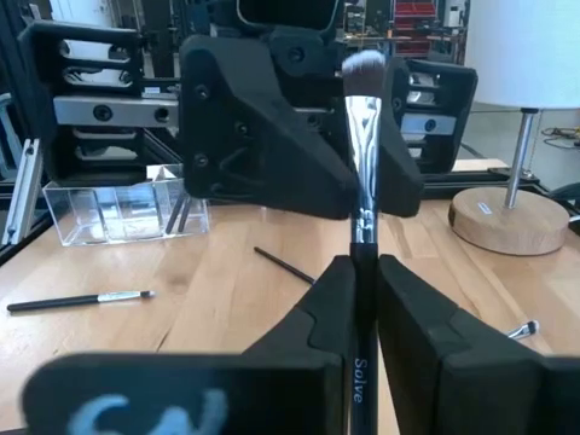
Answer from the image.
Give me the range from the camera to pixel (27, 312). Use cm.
~40.2 centimetres
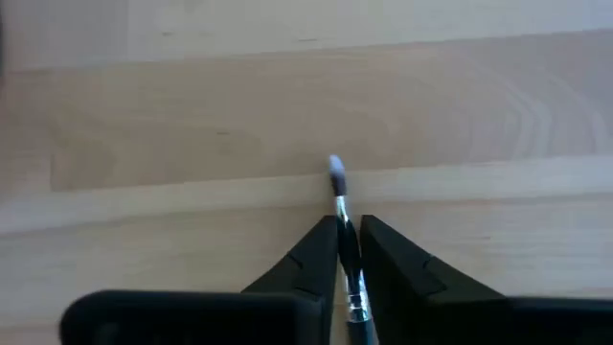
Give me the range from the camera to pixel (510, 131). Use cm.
~9.4 centimetres
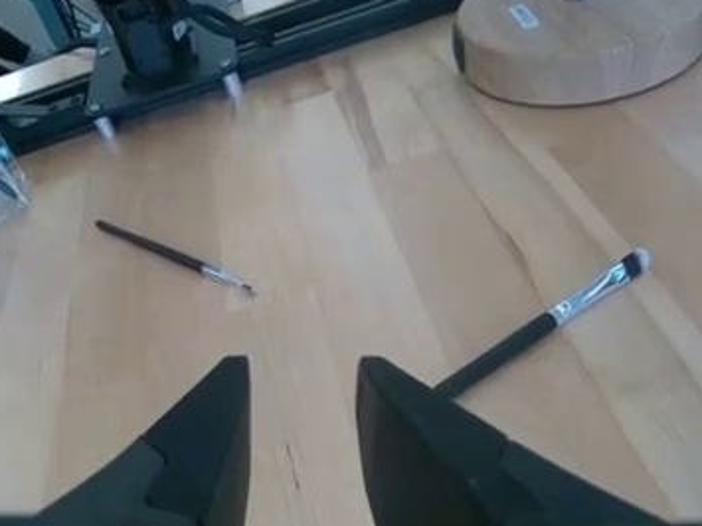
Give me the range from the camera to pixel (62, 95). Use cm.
~53.4 centimetres
